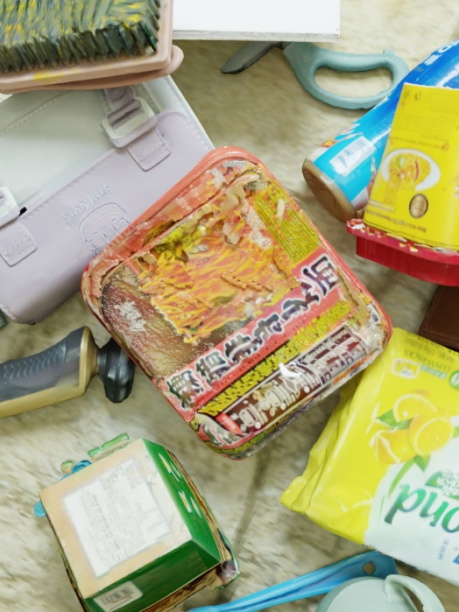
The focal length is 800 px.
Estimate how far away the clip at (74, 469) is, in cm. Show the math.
Endpoints: (86, 459), (36, 516)
Real span ≈ 5.9 cm
Span in the image = sqrt((86 - 36)^2 + (516 - 459)^2) = 76 px
Depth = focal length * real span / span in the image = 800 * 5.9 / 76 = 62.1 cm
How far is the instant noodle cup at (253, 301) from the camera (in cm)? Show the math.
Endpoints: (150, 206), (317, 402)
Real span ≈ 18.9 cm
Span in the image = sqrt((317 - 150)^2 + (402 - 206)^2) = 257 px
Depth = focal length * real span / span in the image = 800 * 18.9 / 257 = 58.8 cm
